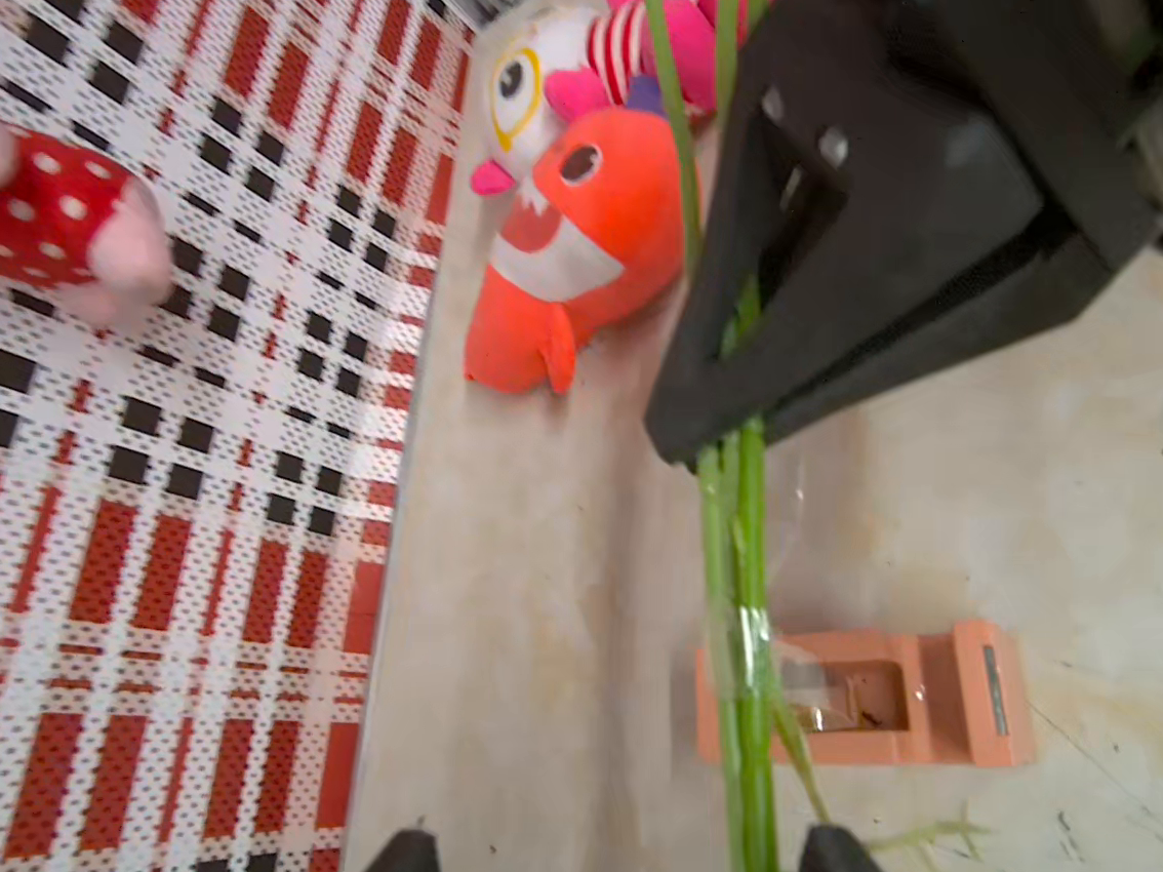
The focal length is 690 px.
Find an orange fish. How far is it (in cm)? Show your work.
Pixel: (590, 239)
Edge pixels: (524, 391), (652, 113)
Apparent size = √((652 - 524)² + (391 - 113)²) = 306 px
Real size ≈ 17.0 cm
Depth = focal length · real size / apparent size = 690 · 17.0 / 306 = 38.3 cm
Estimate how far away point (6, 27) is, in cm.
39.9
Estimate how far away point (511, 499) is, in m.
0.461
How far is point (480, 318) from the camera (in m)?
0.416
